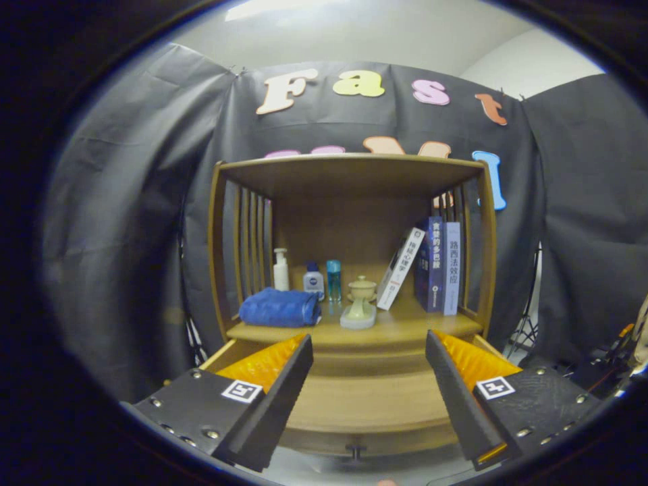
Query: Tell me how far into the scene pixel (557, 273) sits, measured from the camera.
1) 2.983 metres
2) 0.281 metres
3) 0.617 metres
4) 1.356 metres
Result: 3
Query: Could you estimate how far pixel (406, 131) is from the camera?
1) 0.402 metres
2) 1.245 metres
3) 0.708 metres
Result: 3
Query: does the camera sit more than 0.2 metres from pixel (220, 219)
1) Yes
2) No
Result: 1
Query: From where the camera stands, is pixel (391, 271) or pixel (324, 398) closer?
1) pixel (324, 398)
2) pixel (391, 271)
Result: 1
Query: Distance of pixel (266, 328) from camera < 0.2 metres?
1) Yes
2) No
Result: 2
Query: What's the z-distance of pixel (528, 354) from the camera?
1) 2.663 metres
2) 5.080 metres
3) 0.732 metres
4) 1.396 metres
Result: 3
